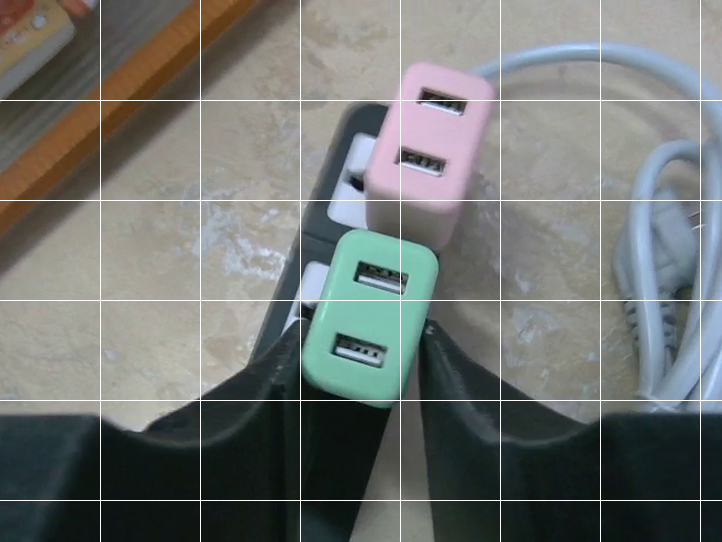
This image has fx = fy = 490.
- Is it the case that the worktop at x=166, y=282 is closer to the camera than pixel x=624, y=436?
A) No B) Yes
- A) No
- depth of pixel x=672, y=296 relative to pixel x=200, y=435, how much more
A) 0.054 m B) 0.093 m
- B) 0.093 m
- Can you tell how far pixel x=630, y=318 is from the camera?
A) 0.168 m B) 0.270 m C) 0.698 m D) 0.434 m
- A) 0.168 m
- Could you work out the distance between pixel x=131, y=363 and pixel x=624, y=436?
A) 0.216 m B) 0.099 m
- A) 0.216 m
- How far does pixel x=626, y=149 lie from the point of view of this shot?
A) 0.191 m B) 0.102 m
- A) 0.191 m
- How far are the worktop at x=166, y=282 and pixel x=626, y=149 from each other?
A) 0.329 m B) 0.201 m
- B) 0.201 m
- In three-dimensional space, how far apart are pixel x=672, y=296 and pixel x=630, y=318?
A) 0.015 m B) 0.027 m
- A) 0.015 m
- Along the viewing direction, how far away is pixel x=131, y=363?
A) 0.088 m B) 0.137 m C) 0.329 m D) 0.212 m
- D) 0.212 m
